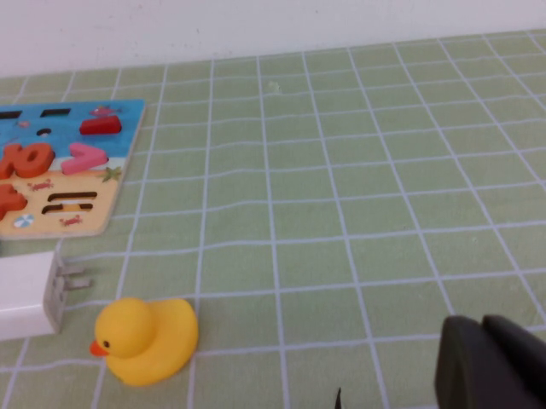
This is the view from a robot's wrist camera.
From where the camera stands, is the board at 66,151 or the yellow rubber duck at 147,340 closer?
[1] the board [2] the yellow rubber duck

[2] the yellow rubber duck

will need to grip the yellow rubber duck at 147,340, how wide is it
[1] 2 inches [2] 4 inches

[1] 2 inches

If you measured straight from the yellow rubber duck at 147,340 to the board at 66,151 with a ruler, what would you get?
[1] 19 inches [2] 9 inches [3] 41 inches [4] 88 inches

[2] 9 inches

